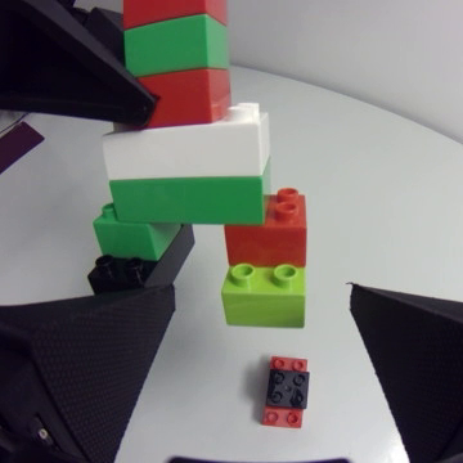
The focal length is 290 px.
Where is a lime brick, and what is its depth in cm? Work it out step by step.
Location: (265, 290)
Edge pixels: (221, 294), (303, 296)
Apparent span = sqrt((303 - 221)**2 + (296 - 294)**2) = 82 px
Real span ~ 3.1 cm
Distance = focal length * real span / apparent span = 290 * 3.1 / 82 = 11.0 cm
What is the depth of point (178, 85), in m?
0.09
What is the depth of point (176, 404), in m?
0.21
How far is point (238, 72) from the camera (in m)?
0.72
